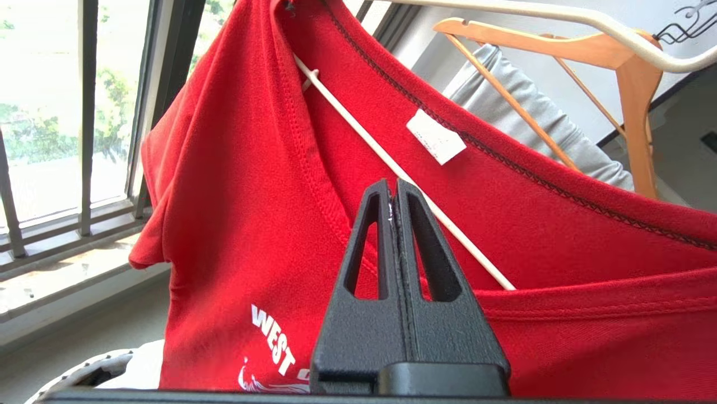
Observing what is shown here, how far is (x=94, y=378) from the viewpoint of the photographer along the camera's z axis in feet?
2.787
